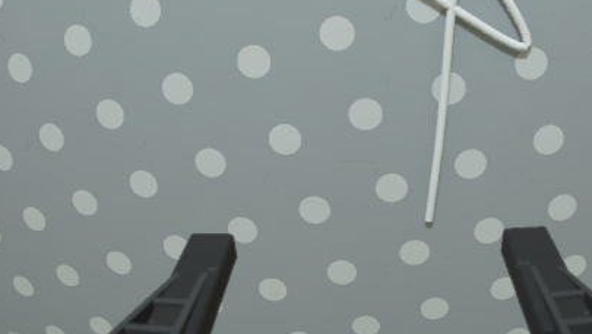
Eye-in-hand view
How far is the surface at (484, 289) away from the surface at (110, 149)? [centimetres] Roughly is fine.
28 centimetres
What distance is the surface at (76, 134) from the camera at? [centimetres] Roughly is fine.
38 centimetres
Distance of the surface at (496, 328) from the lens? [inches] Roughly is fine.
16 inches
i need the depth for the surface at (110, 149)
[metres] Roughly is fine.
0.38 metres
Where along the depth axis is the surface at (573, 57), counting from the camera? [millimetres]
313 millimetres
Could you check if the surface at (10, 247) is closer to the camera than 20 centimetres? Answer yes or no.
no
